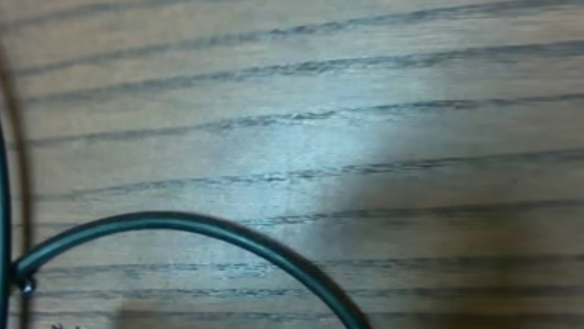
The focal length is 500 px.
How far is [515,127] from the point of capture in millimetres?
99

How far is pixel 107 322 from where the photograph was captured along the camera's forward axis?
0.109 meters

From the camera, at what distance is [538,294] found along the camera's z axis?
96 mm

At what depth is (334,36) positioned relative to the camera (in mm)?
105

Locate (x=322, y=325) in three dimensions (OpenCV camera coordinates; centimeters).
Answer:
(0.6, 3.3, 10.2)

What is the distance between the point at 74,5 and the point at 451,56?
85 millimetres

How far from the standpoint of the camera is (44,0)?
0.117 m

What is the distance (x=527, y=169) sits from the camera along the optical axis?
3.85 inches

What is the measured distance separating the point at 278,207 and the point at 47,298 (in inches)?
2.30

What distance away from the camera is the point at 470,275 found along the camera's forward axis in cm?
9.8

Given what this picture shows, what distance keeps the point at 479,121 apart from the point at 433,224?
0.072 feet

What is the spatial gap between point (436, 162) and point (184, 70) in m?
0.057

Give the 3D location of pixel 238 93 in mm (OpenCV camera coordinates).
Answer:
(-12, -15, 108)

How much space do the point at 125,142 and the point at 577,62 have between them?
0.306 feet

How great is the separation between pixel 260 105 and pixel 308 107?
1.0cm

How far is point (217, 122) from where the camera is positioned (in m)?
0.108

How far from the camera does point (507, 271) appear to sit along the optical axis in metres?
0.097

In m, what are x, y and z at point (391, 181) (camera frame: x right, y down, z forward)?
(0.020, 0.003, 0.102)
